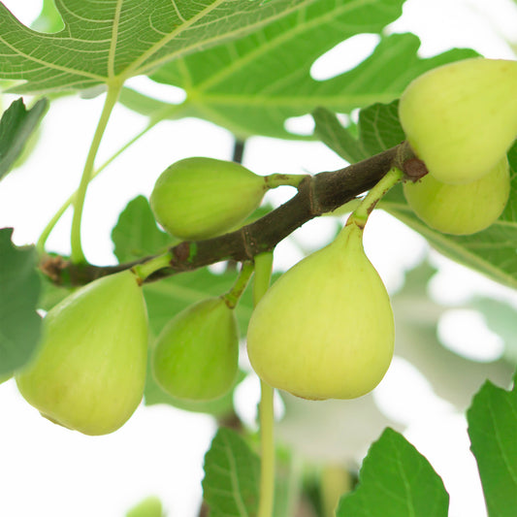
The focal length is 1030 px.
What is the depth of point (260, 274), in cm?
34.6
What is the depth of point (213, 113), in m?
0.510
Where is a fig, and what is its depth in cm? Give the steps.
Pixel: (325, 325)
Endpoints: (292, 393), (362, 232)
Span in the image = sqrt((362 - 292)**2 + (393 - 232)**2) = 176 px
Actual span ~ 5.2 cm
Depth = focal length * actual span / span in the image = 1030 * 5.2 / 176 = 30.4 cm
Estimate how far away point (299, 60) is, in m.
0.462
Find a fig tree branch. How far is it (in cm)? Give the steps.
Pixel: (261, 229)
Endpoints: (54, 281), (421, 162)
Span in the image = sqrt((421 - 54)**2 + (281 - 162)**2) = 386 px
Actual span ~ 12.6 cm
Depth = focal length * actual span / span in the image = 1030 * 12.6 / 386 = 33.6 cm
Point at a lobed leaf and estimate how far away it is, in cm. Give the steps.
Pixel: (290, 70)
Endpoints: (127, 105), (473, 52)
Span in the image = sqrt((473 - 127)**2 + (105 - 52)**2) = 350 px
Actual span ~ 15.9 cm
Depth = focal length * actual span / span in the image = 1030 * 15.9 / 350 = 46.8 cm
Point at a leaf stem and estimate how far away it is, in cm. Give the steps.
Pixel: (87, 175)
Endpoints: (72, 260), (111, 85)
Span in the image = sqrt((111 - 72)**2 + (260 - 85)**2) = 179 px
Actual span ~ 7.0 cm
Depth = focal length * actual span / span in the image = 1030 * 7.0 / 179 = 40.3 cm
